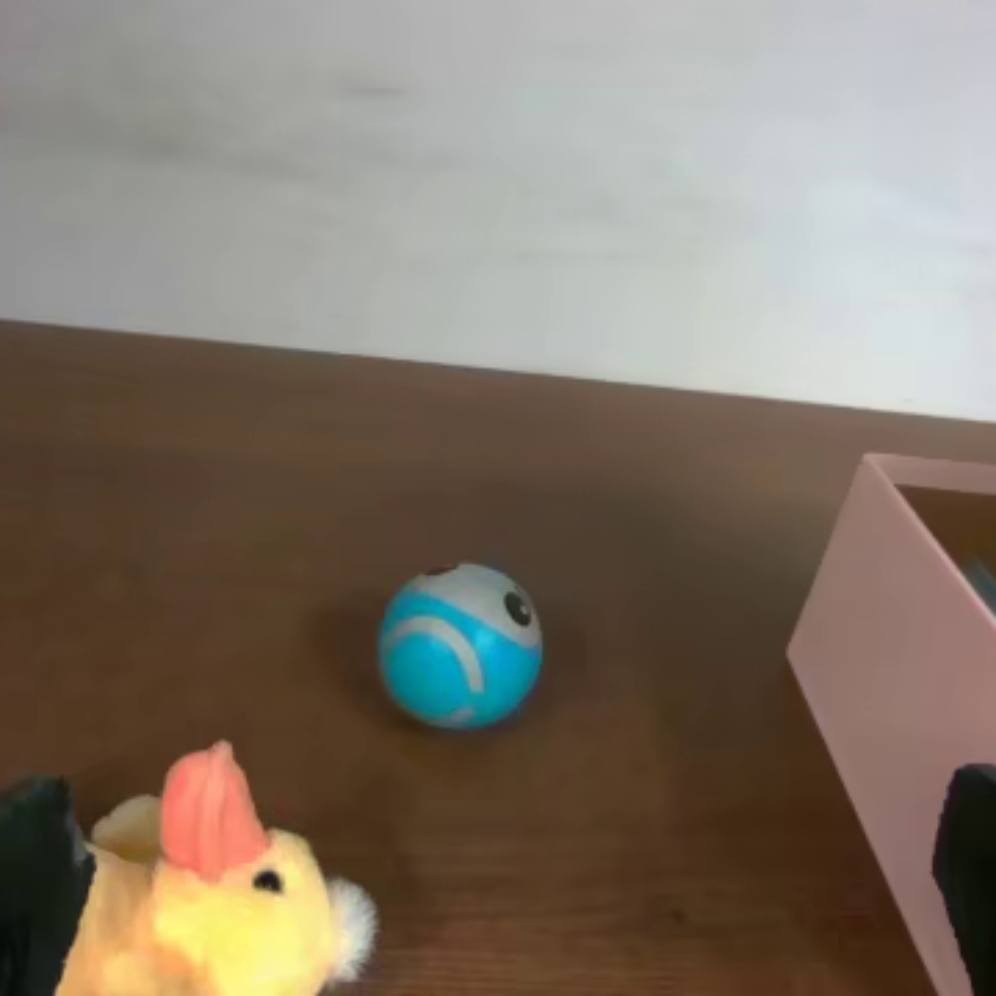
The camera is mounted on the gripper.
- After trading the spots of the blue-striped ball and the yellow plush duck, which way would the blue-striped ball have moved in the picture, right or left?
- Left.
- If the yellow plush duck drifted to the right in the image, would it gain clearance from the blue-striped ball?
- No.
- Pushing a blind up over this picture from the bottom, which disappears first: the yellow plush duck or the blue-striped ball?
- The yellow plush duck.
